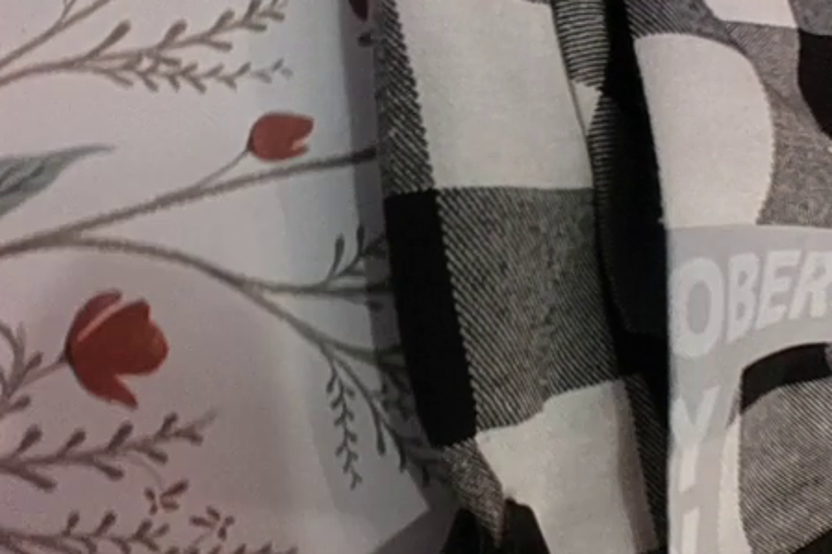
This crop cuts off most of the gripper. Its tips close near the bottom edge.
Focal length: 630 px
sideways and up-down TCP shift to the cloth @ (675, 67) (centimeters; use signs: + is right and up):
(3.2, 6.4)
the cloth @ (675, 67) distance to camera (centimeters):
10.6
